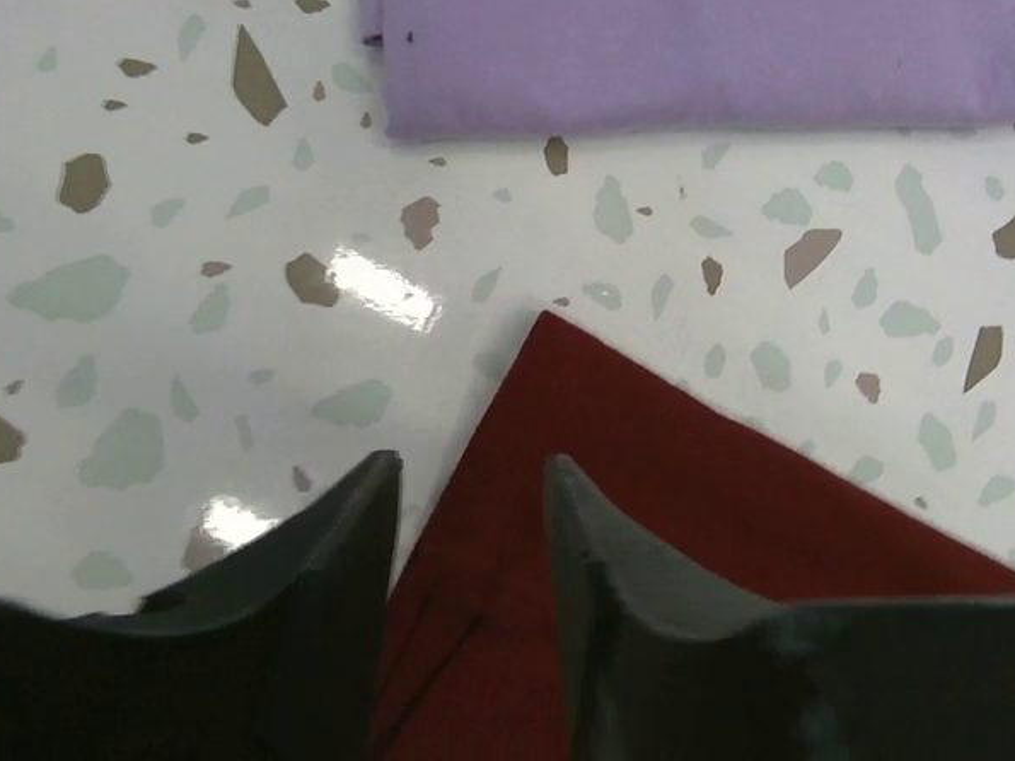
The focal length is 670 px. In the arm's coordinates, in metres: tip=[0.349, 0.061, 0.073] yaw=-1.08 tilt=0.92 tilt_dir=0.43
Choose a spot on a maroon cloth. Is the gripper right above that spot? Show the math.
Maroon cloth: at (471, 674)
Where the gripper would land: (462, 449)
Offset right in the image ≈ 0.003 m
Offset up in the image ≈ -0.069 m
Image right, in the arm's axes = (cos(yaw), sin(yaw)) = (cos(-1.08), sin(-1.08)) = (0.471, -0.882)
Image up, in the arm's axes = (-sin(yaw), cos(yaw)) = (0.882, 0.471)
Move = offset right · image right + offset up · image up = 0.003 · (0.471, -0.882) + (-0.069) · (0.882, 0.471) = (-0.059, -0.035) m
Goal = tip + move = (0.349, 0.061) + (-0.059, -0.035) = (0.290, 0.026) m
Distance to move = √((-0.059)² + (-0.035)²) = 0.069 m
Lined up (within 0.02 m)? 0.069 ≥ 0.02, so no
